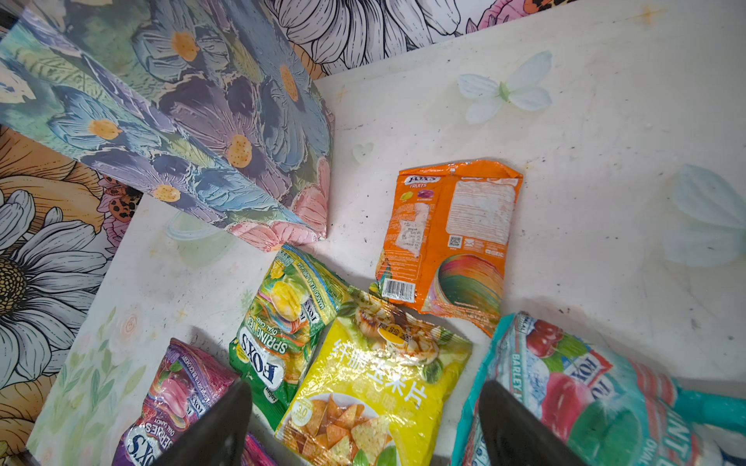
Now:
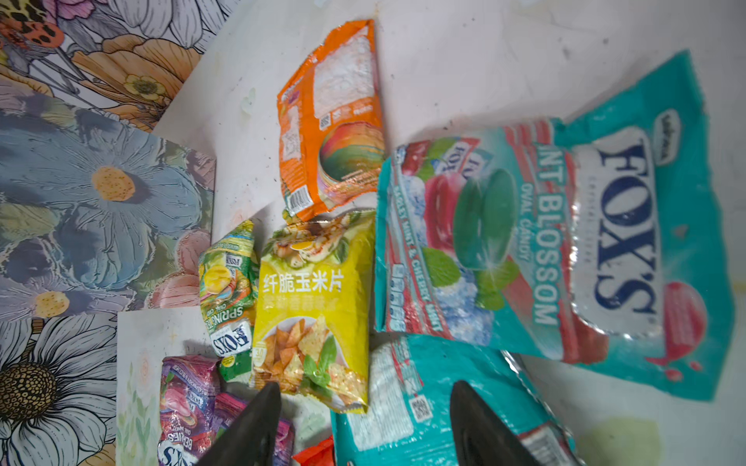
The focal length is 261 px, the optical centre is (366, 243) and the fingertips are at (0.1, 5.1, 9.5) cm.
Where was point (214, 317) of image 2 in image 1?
[259, 332]
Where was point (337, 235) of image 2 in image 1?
[430, 351]
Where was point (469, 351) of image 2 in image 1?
out of view
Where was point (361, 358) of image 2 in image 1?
out of view
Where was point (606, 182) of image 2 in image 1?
out of view
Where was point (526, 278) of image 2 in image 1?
out of view
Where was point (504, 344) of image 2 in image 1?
out of view
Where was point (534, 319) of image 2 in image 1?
out of view
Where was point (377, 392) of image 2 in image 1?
out of view
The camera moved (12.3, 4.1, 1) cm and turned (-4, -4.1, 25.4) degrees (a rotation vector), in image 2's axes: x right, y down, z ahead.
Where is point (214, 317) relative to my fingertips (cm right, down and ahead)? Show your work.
In image 1: (259, 332)
Lens distortion: small
Corrected for the turn = (259, 332) rotated by (4, 4.1, -25.4) degrees = (324, 342)
Shift in x = 324 - 214 = 110 px
Pixels from centre = 324 - 366 = -42 px
Depth = (focal length * move right - pixels from centre * move ahead) / shift = (261 * 12.3 - (-42) * 1) / 110 = (3210.3 - (-42)) / 110 = 3252.3 / 110 = 29.6 cm
Right of the camera ≈ -17.3 cm
Down from the camera ≈ 7.8 cm
Offset = (right, down, depth) - fingertips = (-17.3, 7.8, 29.6) - (0.1, 5.1, 9.5) = (-17.4, 2.7, 20.1) cm
Between the fingers? no
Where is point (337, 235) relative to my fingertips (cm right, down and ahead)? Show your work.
In image 1: (430, 351)
Lens distortion: small
Corrected for the turn = (430, 351) rotated by (4, 4.1, -25.4) degrees = (485, 292)
Shift in x = 485 - 337 = 148 px
Pixels from centre = 485 - 366 = 119 px
Depth = (focal length * move right - pixels from centre * move ahead) / shift = (261 * 12.3 - 119 * 1) / 148 = (3210.3 - 119) / 148 = 3091.3 / 148 = 20.9 cm
Right of the camera ≈ -2.4 cm
Down from the camera ≈ -0.5 cm
Offset = (right, down, depth) - fingertips = (-2.4, -0.5, 20.9) - (0.1, 5.1, 9.5) = (-2.5, -5.6, 11.4) cm
Between the fingers? no
